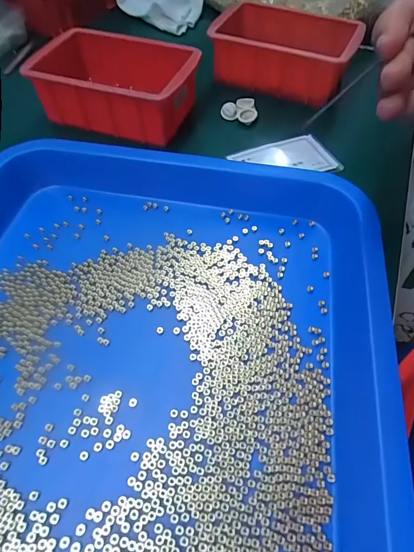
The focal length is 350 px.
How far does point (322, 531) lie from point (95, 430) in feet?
0.409

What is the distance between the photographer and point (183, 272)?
0.815 ft

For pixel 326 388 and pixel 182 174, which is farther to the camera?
pixel 182 174

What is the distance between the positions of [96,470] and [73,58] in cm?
40.5

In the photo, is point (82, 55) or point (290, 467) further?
point (82, 55)

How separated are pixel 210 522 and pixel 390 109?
22.8 cm

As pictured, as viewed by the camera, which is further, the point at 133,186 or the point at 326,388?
the point at 133,186

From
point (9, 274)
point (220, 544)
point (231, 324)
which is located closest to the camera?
point (220, 544)

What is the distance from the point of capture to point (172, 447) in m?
0.185

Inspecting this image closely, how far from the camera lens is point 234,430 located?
0.626ft

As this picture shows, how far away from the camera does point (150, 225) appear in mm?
278

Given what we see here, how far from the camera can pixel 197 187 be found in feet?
0.924

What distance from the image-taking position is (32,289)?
0.241 meters

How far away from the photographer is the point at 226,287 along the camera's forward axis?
0.791 ft

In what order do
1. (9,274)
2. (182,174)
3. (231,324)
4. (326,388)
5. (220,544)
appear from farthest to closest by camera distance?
(182,174), (9,274), (231,324), (326,388), (220,544)

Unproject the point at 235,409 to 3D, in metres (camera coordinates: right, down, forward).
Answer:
(0.016, 0.076, 0.197)

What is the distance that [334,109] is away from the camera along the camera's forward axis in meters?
0.372

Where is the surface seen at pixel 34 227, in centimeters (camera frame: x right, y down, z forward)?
(-13.7, -3.9, 27.6)

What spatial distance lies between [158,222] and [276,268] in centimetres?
10.1

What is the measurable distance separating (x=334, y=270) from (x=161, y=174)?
0.155 metres

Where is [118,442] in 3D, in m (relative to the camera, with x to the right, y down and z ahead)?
(-0.048, 0.089, 0.186)

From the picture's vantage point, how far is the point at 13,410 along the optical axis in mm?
196

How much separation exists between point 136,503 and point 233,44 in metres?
0.398
